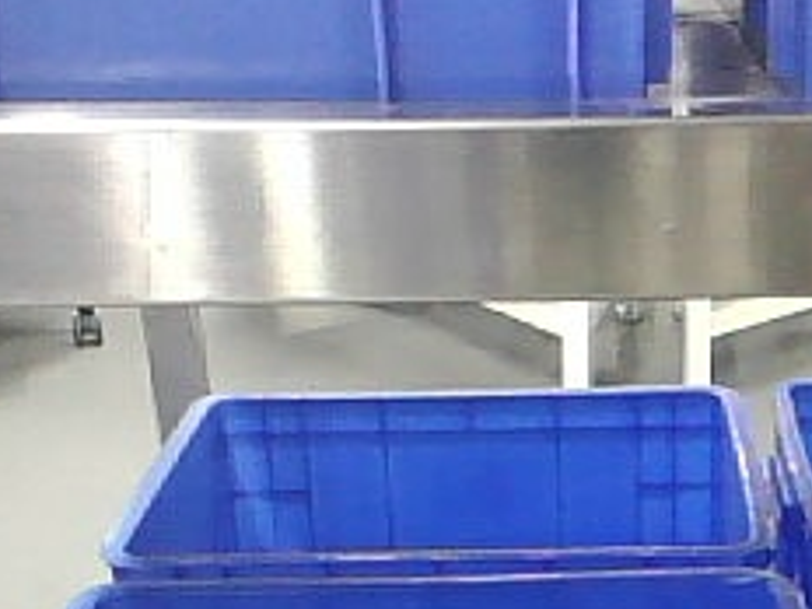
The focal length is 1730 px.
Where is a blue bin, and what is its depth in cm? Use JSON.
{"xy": [481, 481], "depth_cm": 129.1}
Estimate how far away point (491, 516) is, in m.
1.30
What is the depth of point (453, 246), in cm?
57.1
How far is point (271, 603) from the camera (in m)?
1.01
